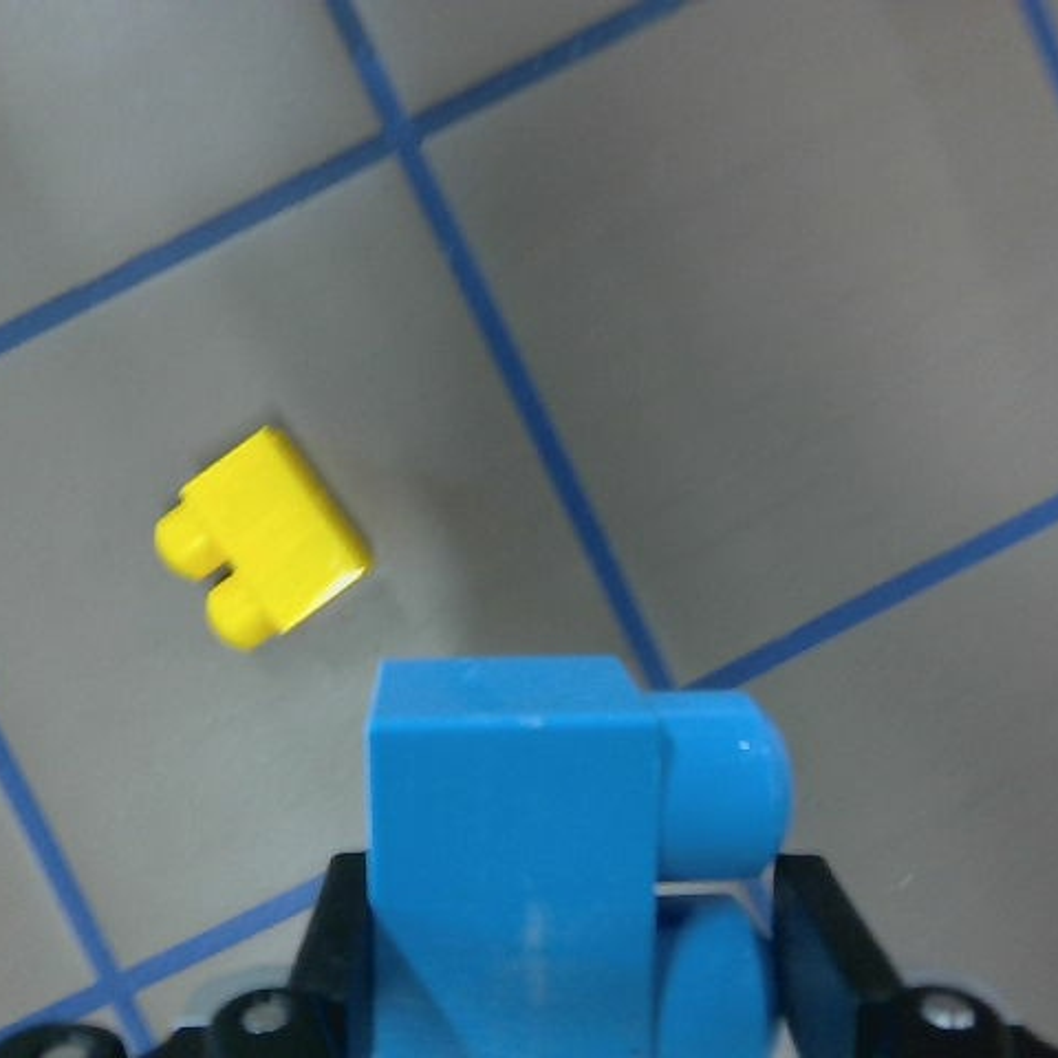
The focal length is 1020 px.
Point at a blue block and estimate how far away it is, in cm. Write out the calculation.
Pixel: (543, 787)
Edges: (371, 858), (770, 858)
Span in the image = 770 - 371 = 399 px
True span ≈ 5.2 cm
Distance = focal length * true span / span in the image = 1020 * 5.2 / 399 = 13.3 cm
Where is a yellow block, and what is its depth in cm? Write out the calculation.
Pixel: (254, 516)
Edges: (205, 471), (309, 614)
Span in the image = sqrt((309 - 205)^2 + (614 - 471)^2) = 177 px
True span ≈ 6.2 cm
Distance = focal length * true span / span in the image = 1020 * 6.2 / 177 = 35.7 cm
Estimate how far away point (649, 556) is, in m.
0.402
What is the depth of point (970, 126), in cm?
40.3
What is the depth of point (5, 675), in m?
0.390
